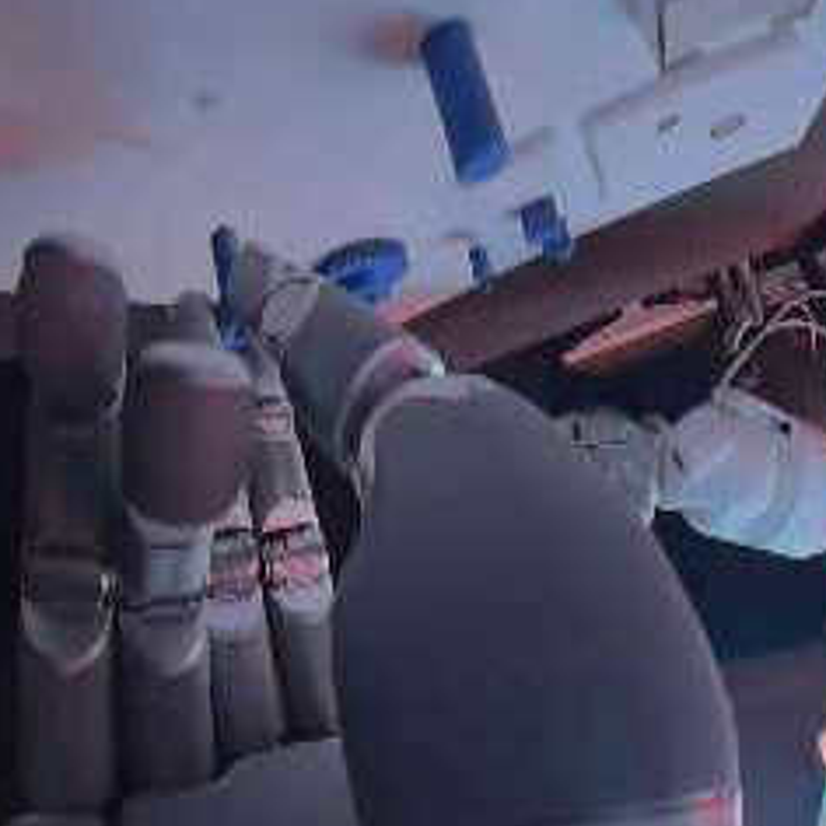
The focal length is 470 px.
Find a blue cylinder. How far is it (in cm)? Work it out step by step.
Location: (470, 120)
Opposite edges: (441, 26), (487, 177)
Size in pixels = √((487 − 441)² + (177 − 26)²) = 158 px
True size ≈ 4.1 cm
Depth = focal length × true size / size in pixels = 470 × 4.1 / 158 = 12.2 cm
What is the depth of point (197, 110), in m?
0.127
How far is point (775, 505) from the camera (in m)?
0.322
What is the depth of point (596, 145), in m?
0.206
